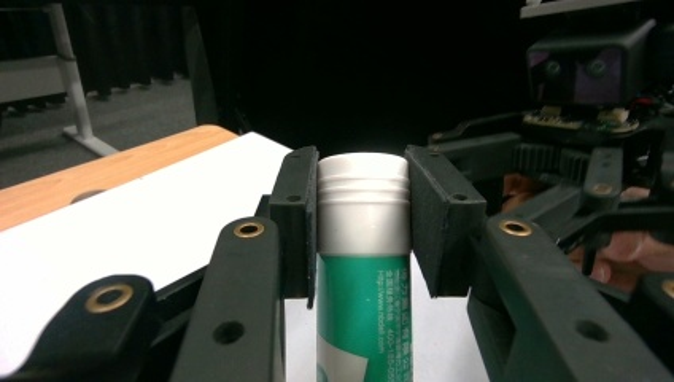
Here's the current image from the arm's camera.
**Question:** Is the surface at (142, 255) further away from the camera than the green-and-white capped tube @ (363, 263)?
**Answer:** yes

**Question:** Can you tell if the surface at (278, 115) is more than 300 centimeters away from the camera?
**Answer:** no

